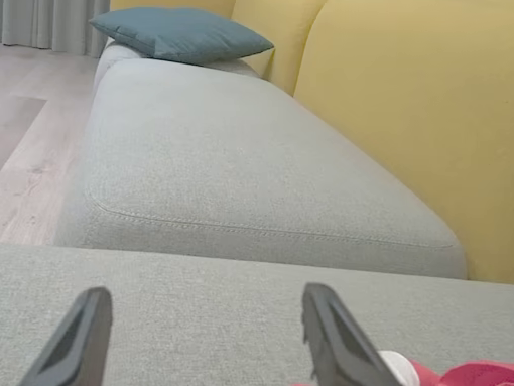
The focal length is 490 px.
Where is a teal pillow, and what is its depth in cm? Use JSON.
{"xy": [191, 36], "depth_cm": 157.2}
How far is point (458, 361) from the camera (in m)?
0.341
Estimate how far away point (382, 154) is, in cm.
100.9
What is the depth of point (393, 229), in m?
0.664
